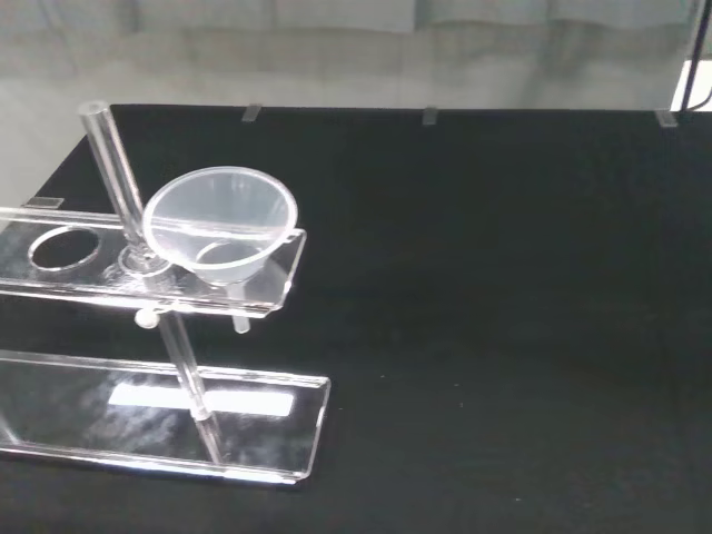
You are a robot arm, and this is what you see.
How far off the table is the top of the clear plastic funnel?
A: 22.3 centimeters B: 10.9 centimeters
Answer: A
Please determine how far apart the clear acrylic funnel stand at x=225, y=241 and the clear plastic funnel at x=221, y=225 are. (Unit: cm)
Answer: 1.4 centimeters.
